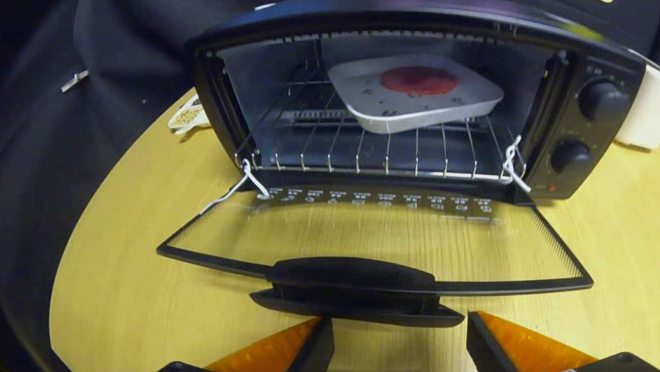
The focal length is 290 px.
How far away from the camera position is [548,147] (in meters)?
0.164

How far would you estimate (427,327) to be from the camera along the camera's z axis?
0.172m

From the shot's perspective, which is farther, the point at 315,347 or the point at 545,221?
the point at 545,221

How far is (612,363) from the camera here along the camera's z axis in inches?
1.53

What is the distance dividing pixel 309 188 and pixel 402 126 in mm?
113

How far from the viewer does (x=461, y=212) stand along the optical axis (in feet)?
0.785

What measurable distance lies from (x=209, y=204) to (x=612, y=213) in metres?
0.447

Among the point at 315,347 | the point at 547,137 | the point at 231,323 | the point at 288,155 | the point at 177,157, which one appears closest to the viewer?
the point at 315,347

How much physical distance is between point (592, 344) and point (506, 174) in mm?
184

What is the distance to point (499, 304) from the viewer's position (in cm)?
17.0

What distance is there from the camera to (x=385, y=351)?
16.6 cm

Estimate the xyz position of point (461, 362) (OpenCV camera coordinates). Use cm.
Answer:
(8.2, 14.0, 14.5)

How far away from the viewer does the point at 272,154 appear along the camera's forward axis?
0.281m

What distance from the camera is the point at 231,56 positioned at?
19.4cm

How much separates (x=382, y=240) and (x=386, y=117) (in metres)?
0.117

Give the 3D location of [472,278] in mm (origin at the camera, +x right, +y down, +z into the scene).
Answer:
(108, 83, 191)

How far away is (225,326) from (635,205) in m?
0.459

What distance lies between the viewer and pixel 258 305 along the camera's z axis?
211mm

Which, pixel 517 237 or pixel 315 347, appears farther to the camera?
pixel 517 237

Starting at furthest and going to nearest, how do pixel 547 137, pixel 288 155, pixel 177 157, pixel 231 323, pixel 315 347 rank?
1. pixel 177 157
2. pixel 288 155
3. pixel 231 323
4. pixel 547 137
5. pixel 315 347

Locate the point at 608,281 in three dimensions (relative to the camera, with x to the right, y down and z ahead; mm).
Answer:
(238, 96, 147)

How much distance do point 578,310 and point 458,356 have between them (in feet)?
0.367

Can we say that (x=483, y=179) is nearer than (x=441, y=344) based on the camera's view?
No
